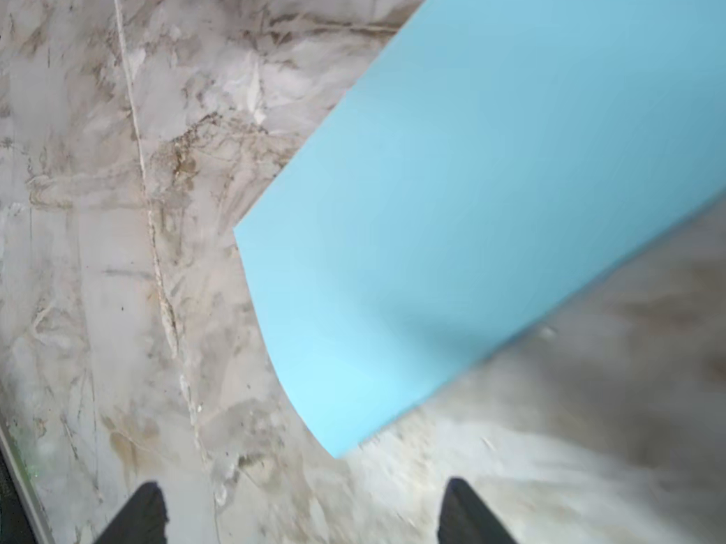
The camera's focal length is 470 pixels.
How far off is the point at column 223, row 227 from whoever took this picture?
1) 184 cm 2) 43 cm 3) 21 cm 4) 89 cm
3) 21 cm
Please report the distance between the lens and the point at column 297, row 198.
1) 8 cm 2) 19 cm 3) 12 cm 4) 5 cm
2) 19 cm
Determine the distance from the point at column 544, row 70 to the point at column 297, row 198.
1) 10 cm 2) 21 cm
1) 10 cm
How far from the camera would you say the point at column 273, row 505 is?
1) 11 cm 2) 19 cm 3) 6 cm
2) 19 cm
